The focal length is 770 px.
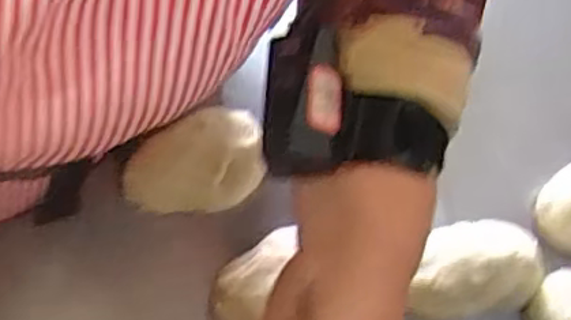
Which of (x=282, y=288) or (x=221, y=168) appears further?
(x=221, y=168)

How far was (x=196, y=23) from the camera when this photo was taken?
31.8 cm

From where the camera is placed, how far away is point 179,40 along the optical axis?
0.322 m

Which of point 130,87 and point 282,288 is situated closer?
point 130,87

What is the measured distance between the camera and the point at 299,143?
1.107ft

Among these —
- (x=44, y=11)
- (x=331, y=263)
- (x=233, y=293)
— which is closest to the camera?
(x=44, y=11)

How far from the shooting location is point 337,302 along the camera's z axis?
0.339 metres

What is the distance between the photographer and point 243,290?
477mm

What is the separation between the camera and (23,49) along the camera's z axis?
31.0 cm

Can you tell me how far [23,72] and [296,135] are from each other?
120 mm

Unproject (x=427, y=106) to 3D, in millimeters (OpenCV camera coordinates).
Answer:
(65, -25, 368)

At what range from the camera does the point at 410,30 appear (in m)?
0.371

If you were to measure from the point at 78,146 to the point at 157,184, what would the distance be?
156 millimetres

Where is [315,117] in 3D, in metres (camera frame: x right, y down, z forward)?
(0.013, -0.019, 0.346)

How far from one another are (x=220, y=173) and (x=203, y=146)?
21 mm

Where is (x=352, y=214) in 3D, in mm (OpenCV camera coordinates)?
(30, 25, 356)

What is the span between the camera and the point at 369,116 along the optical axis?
1.191 ft

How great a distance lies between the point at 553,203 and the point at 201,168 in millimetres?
235

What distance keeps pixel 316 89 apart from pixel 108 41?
0.313 ft

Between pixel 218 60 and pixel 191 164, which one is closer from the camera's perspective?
pixel 218 60

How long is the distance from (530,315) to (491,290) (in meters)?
0.054

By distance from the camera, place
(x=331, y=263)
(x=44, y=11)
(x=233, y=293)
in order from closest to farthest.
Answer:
(x=44, y=11) → (x=331, y=263) → (x=233, y=293)

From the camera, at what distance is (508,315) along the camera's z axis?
542mm
